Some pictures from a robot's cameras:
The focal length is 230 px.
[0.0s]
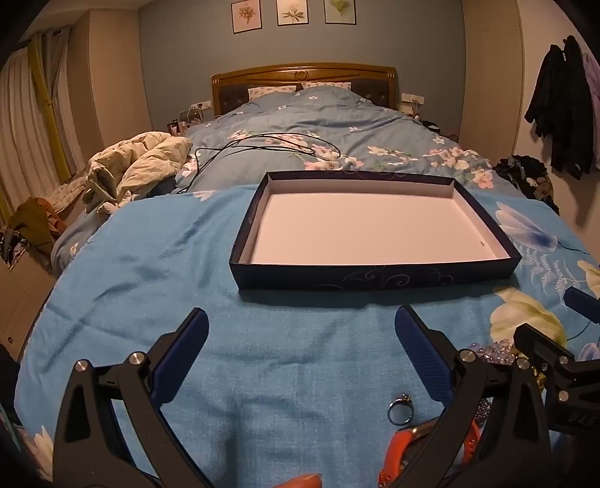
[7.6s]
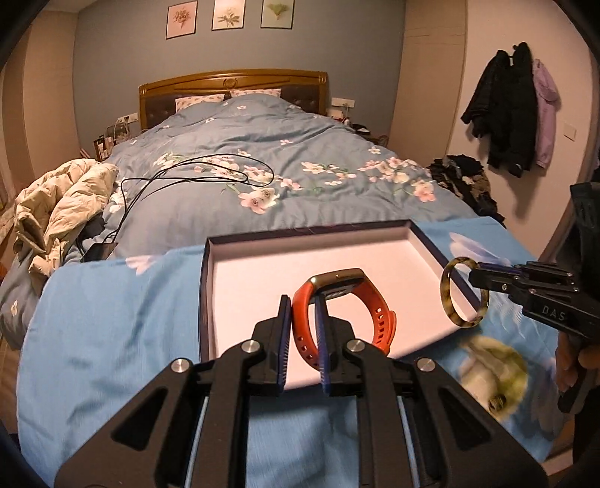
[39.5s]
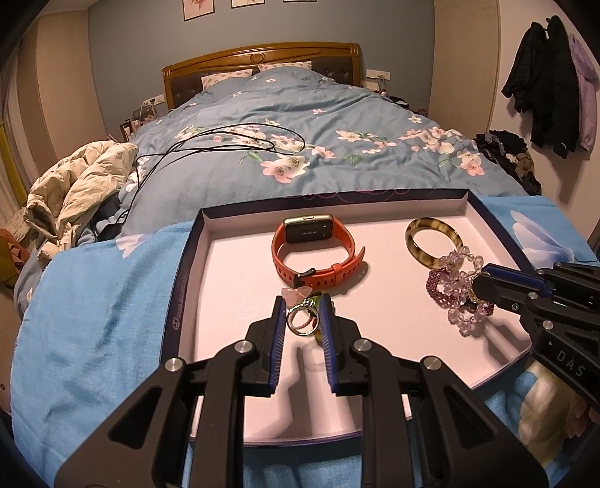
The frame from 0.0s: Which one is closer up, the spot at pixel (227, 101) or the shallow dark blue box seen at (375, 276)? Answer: the shallow dark blue box seen at (375, 276)
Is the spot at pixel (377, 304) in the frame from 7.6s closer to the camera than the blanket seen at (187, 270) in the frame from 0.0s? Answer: yep
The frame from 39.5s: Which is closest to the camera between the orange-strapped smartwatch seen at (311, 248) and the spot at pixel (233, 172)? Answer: the orange-strapped smartwatch seen at (311, 248)
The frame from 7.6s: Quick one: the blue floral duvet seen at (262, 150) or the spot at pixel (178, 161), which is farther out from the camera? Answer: the blue floral duvet seen at (262, 150)
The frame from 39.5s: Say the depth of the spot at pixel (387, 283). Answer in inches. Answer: approx. 6.8 in
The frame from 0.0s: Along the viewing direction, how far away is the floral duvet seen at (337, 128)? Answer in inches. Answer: approx. 41.6 in
